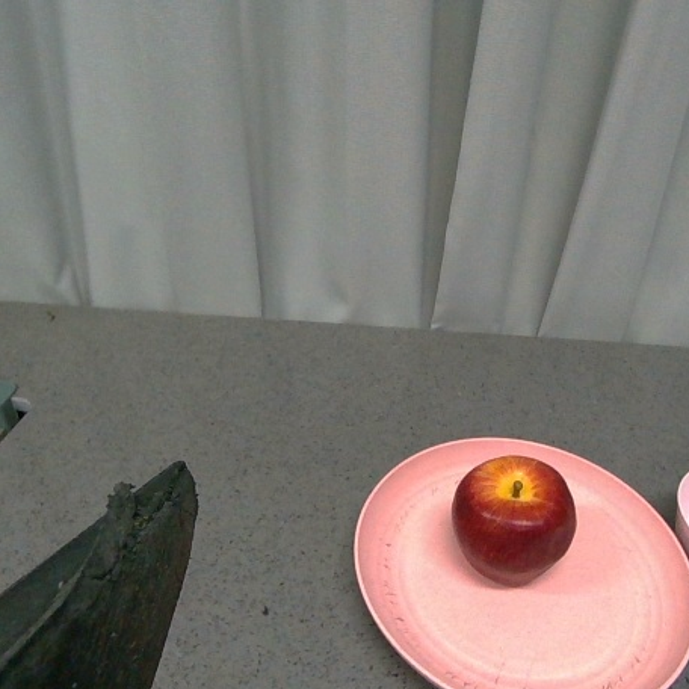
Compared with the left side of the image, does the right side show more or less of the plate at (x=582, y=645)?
More
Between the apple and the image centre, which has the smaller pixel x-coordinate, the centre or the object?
The centre
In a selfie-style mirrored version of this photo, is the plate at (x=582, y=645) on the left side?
Yes
